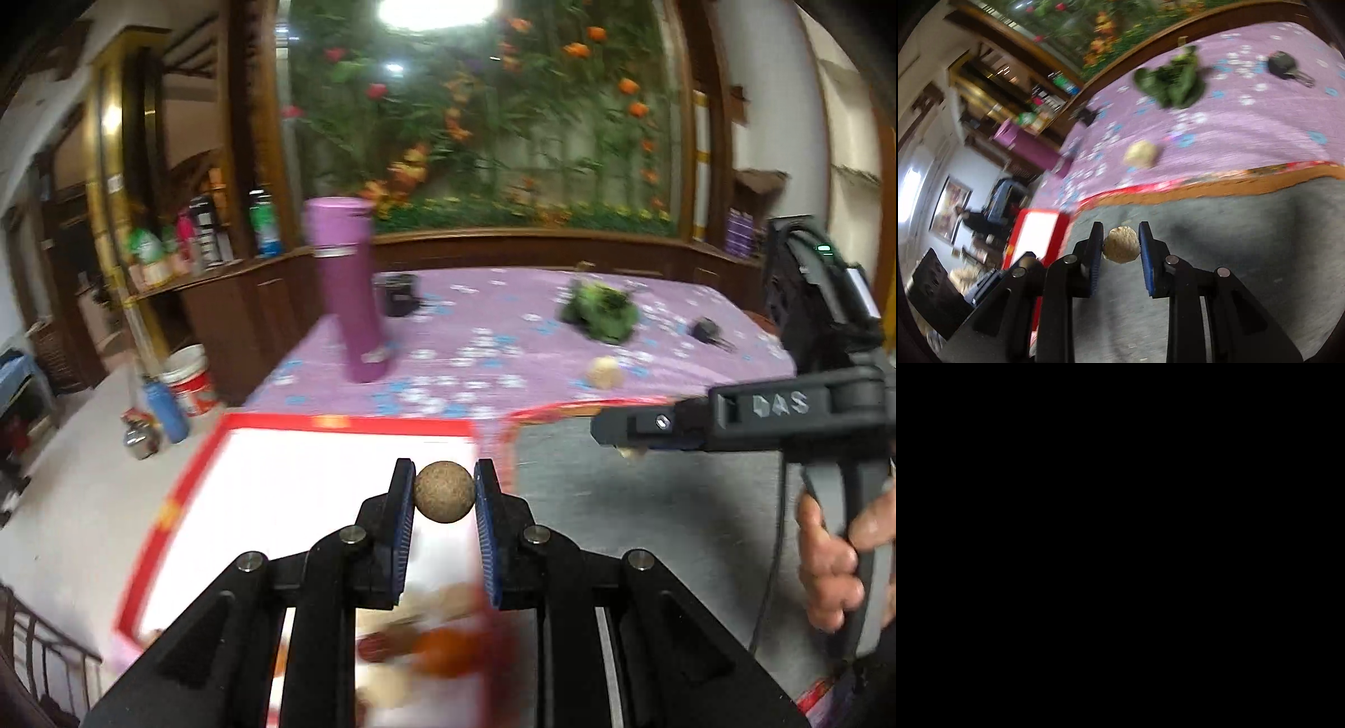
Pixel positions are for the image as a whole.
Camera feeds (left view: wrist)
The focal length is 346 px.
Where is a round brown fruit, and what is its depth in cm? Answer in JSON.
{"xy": [444, 492], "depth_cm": 11.0}
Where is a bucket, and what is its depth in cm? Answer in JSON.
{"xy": [190, 381], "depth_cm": 147.6}
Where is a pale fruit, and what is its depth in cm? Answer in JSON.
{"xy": [605, 371], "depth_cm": 36.0}
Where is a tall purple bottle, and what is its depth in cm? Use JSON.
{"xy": [350, 291], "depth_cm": 36.0}
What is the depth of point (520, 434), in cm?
31.5
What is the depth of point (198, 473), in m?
0.258
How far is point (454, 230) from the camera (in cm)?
127.7
